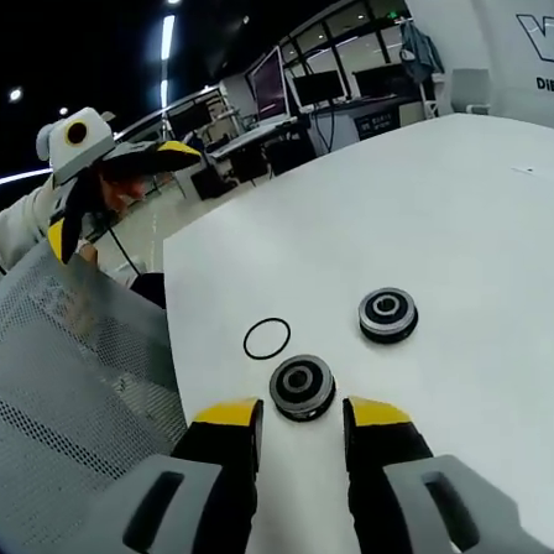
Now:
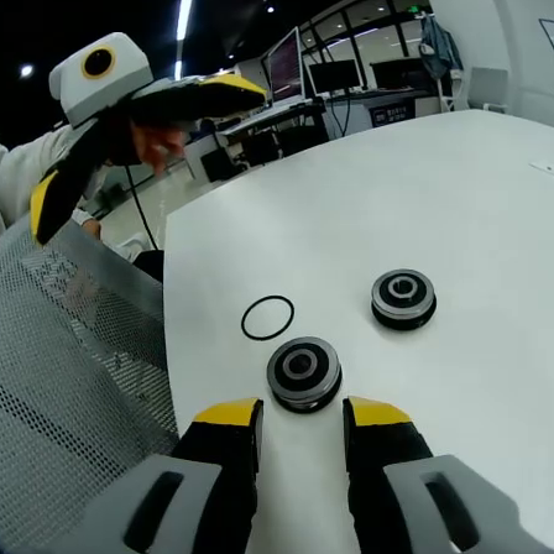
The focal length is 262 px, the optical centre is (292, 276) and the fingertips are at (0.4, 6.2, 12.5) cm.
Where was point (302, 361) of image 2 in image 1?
[299, 377]
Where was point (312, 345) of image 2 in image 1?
[307, 362]
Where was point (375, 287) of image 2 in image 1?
[361, 306]
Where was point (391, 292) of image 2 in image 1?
[375, 310]
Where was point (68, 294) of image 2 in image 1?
[69, 319]
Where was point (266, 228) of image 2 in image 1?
[259, 252]
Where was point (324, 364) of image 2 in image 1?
[319, 378]
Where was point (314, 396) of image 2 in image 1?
[311, 406]
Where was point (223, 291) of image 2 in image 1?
[223, 314]
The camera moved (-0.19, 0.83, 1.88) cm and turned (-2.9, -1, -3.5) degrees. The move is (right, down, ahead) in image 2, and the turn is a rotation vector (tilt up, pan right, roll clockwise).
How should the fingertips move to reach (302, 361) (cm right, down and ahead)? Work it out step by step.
Match in image 1: (299, 377)
Lens distortion: small
With the camera's turn undone = (299, 377) rotated by (2.9, 1, 3.5) degrees = (298, 362)
Parallax in x = 298 − 302 = -4 px, too small to triangulate
Estimated depth ≈ 13.9 cm
Right of the camera ≈ 0.5 cm
Down from the camera ≈ 4.7 cm
From the fingertips = (right, down, depth) − fingertips = (0.5, 4.7, 13.9) − (0.4, 6.2, 12.5) = (0.1, -1.5, 1.4) cm
Would closing now pinch that exact spot? maybe
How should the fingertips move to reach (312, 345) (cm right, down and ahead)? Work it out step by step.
Match in image 1: (307, 362)
Lens distortion: small
With the camera's turn undone = (307, 362) rotated by (2.9, 1, 3.5) degrees = (307, 348)
Parallax in x = 307 − 312 = -5 px, too small to triangulate
Estimated depth ≈ 14.5 cm
Right of the camera = (x − centre x) × depth ÷ focal length = (312 − 292) × 14.5 ÷ 262 = 1.1 cm
Down from the camera = (y − centre y) × depth ÷ focal length = (345 − 276) × 14.5 ÷ 262 = 3.8 cm
From the fingertips = (right, down, depth) − fingertips = (1.1, 3.8, 14.5) − (0.4, 6.2, 12.5) = (0.7, -2.4, 2.0) cm
Would closing now pinch that exact spot? no
